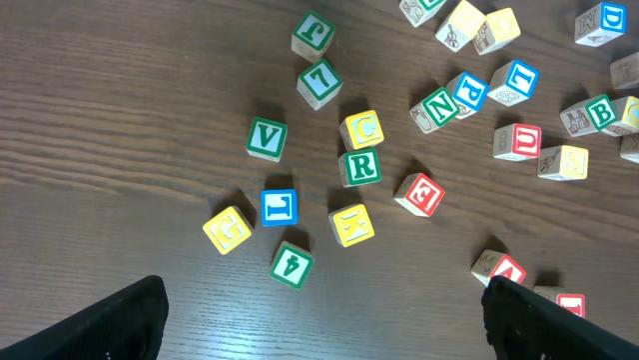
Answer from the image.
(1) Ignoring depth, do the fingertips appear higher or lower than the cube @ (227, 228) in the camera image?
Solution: Lower.
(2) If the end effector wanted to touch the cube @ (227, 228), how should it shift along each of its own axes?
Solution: Left by 7.9 centimetres / down by 8.3 centimetres / forward by 15.5 centimetres.
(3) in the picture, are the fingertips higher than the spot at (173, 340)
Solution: Yes.
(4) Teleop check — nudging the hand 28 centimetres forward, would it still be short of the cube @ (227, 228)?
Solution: No.
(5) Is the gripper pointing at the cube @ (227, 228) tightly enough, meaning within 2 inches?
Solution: No.
